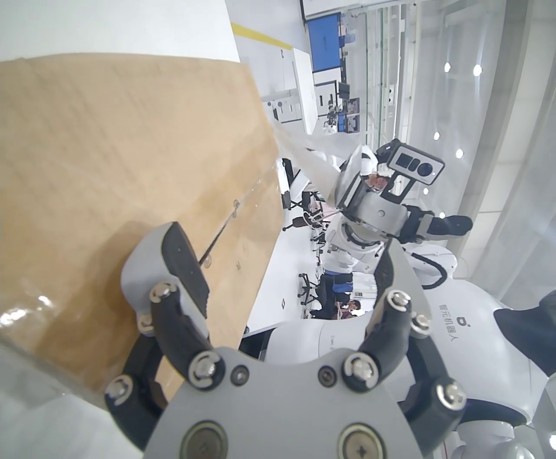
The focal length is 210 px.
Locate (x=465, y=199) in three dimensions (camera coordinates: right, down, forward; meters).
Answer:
(4.676, -0.773, 5.130)

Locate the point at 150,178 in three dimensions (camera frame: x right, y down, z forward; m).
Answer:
(-0.075, -0.029, 0.115)

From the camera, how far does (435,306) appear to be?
0.435m

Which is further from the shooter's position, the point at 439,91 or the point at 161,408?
the point at 439,91

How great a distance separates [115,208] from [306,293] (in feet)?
13.980

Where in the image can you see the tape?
(304, 151)

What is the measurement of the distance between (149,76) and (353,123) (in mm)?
6997

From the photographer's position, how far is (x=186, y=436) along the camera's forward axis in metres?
0.045

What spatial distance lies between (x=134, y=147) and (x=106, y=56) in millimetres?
44

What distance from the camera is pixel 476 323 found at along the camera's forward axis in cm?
38.2

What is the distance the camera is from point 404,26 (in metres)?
4.535

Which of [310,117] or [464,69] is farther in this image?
[464,69]

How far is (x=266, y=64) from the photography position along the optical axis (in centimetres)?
270.4

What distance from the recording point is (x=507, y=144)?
373.8cm

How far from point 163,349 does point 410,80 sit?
710.8cm

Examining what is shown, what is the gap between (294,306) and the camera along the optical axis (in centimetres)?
379.9

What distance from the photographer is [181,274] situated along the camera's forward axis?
8.8 centimetres

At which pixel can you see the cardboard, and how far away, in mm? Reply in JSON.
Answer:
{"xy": [108, 151], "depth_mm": 94}
